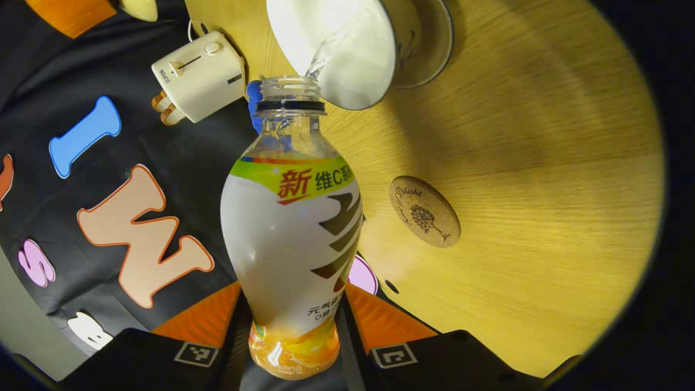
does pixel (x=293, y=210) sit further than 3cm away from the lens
yep
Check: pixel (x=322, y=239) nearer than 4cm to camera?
nope
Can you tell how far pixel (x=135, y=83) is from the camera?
42.2cm
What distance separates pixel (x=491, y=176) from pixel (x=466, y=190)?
3.7cm
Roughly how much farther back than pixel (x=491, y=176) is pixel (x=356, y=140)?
13.9cm
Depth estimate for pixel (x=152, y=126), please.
46.6cm
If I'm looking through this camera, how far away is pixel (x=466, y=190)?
20.7cm
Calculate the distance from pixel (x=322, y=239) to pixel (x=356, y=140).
25.1cm
